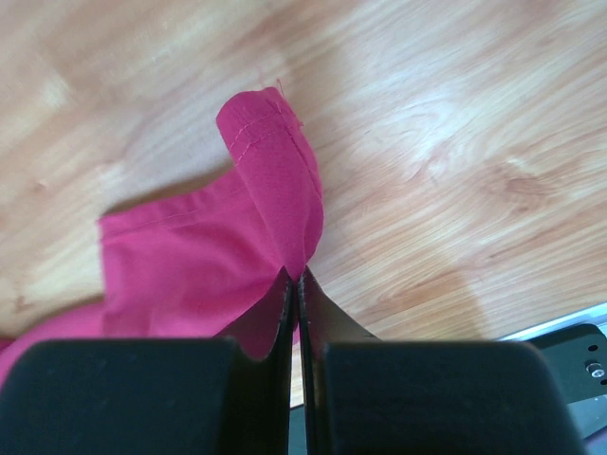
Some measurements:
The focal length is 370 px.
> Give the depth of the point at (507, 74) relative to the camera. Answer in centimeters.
18 centimeters
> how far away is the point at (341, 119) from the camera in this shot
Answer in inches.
8 inches
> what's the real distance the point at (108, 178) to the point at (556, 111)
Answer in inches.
10 inches
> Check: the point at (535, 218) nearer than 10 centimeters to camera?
no
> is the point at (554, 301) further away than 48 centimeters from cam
no
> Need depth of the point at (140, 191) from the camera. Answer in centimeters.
23 centimeters
